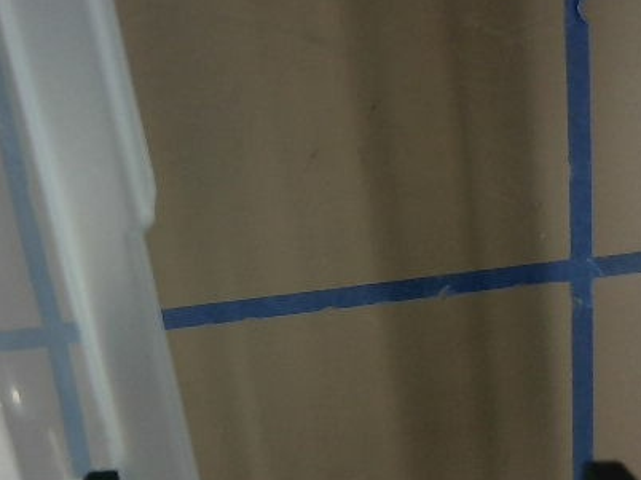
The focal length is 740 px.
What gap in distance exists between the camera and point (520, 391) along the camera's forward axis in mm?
349

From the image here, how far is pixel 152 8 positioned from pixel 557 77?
0.546 feet

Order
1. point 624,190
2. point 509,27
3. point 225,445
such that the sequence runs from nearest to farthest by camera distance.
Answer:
point 509,27
point 624,190
point 225,445

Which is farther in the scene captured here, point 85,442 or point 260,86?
point 85,442

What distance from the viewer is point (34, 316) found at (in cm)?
32.2

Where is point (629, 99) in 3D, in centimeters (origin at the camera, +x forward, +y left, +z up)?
(31.1, -12.8, 5.9)

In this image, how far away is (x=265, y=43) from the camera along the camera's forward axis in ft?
0.96

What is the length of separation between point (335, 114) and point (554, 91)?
3.58 inches

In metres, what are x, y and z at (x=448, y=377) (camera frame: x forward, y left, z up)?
(0.345, -0.059, -0.063)

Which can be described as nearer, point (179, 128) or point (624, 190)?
point (179, 128)

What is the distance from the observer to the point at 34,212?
1.010 ft

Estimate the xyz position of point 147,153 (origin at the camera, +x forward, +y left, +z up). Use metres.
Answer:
(0.304, 0.072, 0.036)

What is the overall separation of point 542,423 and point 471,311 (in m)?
0.07

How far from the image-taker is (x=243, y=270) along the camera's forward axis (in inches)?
12.70

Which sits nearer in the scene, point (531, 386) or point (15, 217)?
point (15, 217)

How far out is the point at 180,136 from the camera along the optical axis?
0.30 metres

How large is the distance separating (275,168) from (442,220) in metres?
0.08

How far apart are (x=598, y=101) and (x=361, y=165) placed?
10.2 cm

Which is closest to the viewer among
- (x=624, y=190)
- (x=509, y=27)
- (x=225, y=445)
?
(x=509, y=27)

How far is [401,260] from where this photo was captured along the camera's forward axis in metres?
0.33

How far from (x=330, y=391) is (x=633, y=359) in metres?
0.14

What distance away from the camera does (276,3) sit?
289 millimetres

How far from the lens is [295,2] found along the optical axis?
29.0cm
